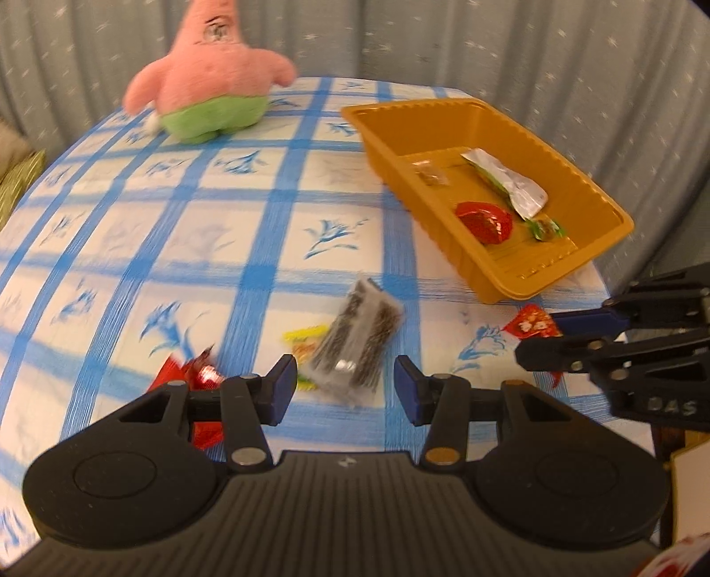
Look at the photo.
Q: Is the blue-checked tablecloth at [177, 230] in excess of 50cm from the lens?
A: No
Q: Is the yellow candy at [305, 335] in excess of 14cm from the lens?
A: Yes
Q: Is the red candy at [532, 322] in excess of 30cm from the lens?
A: No
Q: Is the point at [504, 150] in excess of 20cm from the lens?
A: Yes
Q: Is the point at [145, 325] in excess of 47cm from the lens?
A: No
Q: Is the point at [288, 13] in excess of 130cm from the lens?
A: No
